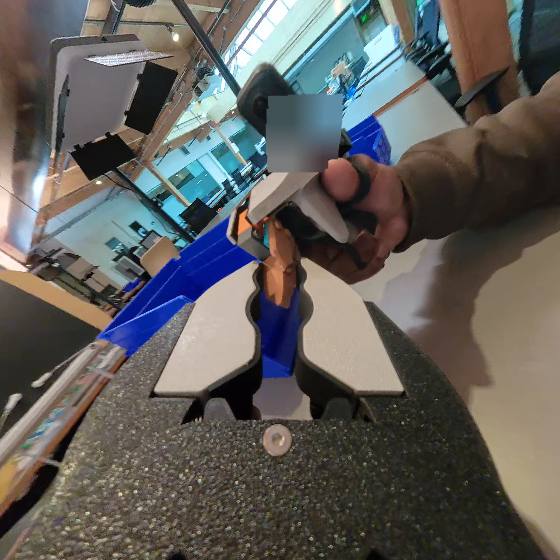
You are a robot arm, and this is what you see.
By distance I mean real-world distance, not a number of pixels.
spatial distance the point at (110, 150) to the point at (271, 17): 657 cm
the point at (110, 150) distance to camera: 68 cm
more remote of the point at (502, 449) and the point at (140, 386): the point at (502, 449)
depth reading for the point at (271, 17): 486 cm
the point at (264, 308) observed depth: 28 cm
